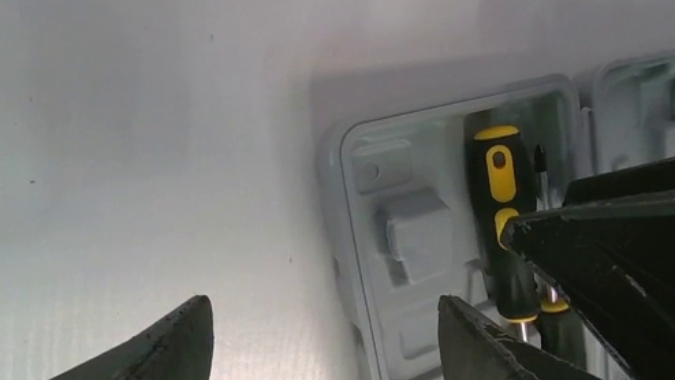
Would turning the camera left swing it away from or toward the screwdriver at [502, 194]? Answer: away from
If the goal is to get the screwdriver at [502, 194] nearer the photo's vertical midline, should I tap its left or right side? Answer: right
